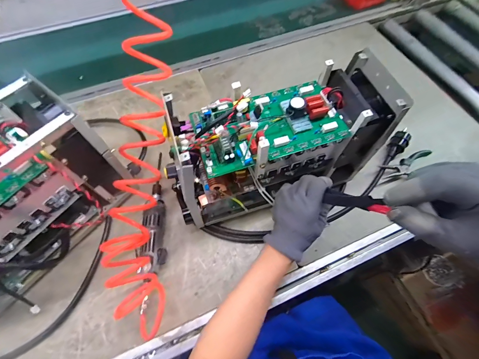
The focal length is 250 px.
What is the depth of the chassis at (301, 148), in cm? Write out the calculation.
Endpoints: (168, 164), (409, 109)
True span ≈ 44.1 cm
Span in pixels = sqrt((409 - 168)^2 + (164 - 109)^2) = 247 px
Distance from the camera = focal length * true span / span in pixels = 250 * 44.1 / 247 = 44.6 cm
